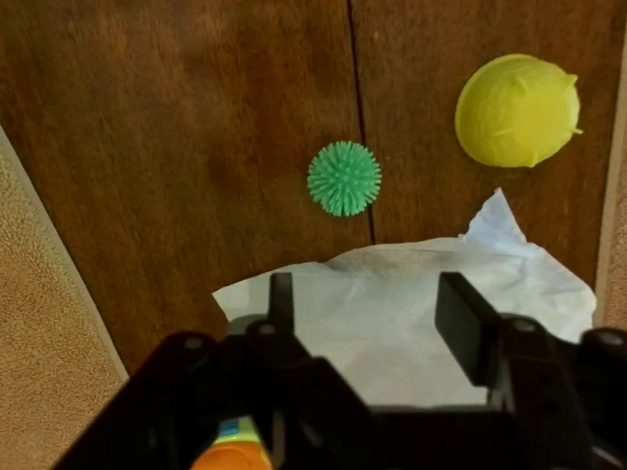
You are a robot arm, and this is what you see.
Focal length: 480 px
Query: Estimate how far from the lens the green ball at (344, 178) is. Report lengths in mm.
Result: Maybe 270 millimetres.
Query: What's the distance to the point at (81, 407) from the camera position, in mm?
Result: 308 millimetres, roughly.
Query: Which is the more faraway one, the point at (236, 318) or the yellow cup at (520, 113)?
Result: The point at (236, 318) is deeper.
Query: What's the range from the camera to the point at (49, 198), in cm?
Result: Looks like 25.9 centimetres.
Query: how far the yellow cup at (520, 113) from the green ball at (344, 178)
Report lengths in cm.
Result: roughly 9.2 centimetres
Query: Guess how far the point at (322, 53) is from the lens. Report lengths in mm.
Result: Looks like 249 millimetres.
